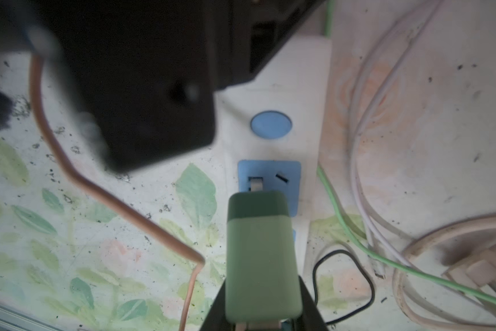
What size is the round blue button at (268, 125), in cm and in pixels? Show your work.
Real size: about 2.0 cm
Edges: (250, 125), (291, 125)
Apparent size = 291 - 250 = 41 px
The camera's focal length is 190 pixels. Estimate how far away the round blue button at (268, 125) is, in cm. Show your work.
Depth = focal length * real size / apparent size = 190 * 2.0 / 41 = 9.3 cm
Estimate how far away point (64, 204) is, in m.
0.16
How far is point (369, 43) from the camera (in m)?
0.10
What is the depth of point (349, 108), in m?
0.12
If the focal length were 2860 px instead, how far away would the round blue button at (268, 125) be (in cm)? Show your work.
Depth = focal length * real size / apparent size = 2860 * 2.0 / 41 = 139.5 cm
